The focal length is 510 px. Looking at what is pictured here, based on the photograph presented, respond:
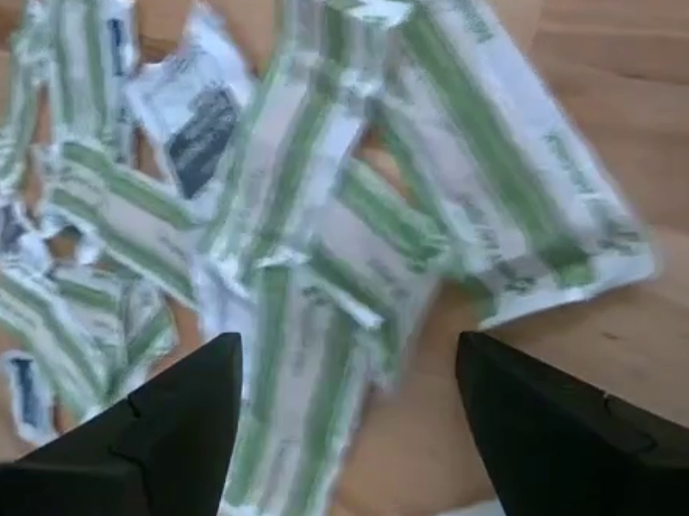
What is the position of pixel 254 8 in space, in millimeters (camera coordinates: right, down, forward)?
(-25, -68, 137)

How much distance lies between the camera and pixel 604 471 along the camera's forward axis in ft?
0.21

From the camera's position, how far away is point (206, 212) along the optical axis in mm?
149

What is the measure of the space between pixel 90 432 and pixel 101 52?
0.15 meters

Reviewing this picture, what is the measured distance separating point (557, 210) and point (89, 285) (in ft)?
0.57

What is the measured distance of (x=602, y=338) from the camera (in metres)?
0.10

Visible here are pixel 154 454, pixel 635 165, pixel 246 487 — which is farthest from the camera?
pixel 246 487

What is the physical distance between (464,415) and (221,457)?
5.6 centimetres

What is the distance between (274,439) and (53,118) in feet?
0.51

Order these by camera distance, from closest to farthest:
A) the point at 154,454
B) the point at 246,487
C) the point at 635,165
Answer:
the point at 154,454 < the point at 635,165 < the point at 246,487

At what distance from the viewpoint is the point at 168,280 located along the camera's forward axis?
16.4cm

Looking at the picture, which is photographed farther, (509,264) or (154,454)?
(509,264)

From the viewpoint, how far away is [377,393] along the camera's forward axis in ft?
0.41

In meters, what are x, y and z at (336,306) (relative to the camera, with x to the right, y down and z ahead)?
(-0.002, 0.012, 0.126)

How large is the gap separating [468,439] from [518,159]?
0.06 m

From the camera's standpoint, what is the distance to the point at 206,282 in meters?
0.15

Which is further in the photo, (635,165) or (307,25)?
(307,25)

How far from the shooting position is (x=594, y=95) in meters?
0.09

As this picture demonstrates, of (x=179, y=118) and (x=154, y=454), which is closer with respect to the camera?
(x=154, y=454)

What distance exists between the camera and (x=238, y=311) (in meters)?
0.14

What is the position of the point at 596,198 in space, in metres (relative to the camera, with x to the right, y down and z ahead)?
(0.044, -0.011, 0.093)

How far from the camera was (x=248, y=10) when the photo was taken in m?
0.14
